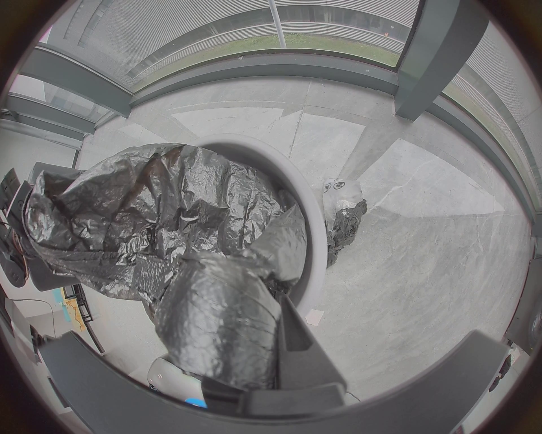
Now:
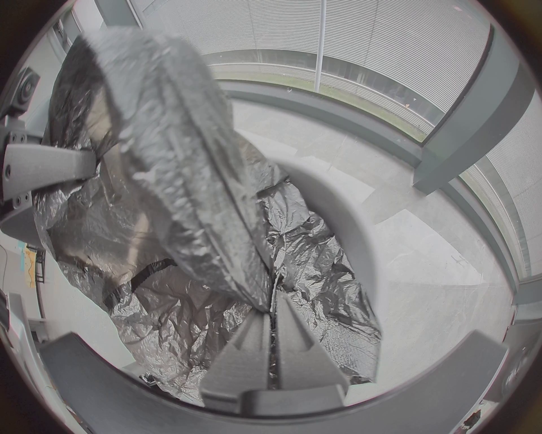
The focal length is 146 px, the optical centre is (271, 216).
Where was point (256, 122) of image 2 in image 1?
[220, 99]
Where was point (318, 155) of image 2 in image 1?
[286, 110]
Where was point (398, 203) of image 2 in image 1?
[381, 135]
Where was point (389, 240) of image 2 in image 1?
[378, 176]
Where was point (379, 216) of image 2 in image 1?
[362, 153]
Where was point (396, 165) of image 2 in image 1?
[373, 97]
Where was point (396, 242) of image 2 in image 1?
[387, 176]
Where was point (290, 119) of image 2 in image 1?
[251, 84]
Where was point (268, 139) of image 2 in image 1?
[235, 112]
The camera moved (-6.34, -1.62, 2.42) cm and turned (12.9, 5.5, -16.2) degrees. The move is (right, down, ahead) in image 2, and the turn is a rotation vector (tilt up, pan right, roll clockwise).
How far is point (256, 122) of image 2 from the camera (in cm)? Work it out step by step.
Match in image 1: (220, 99)
Lens distortion: too large to triangulate
Depth ≈ 47.7 cm
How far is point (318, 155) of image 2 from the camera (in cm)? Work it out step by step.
Match in image 1: (286, 110)
Lens distortion: too large to triangulate
Depth ≈ 40.7 cm
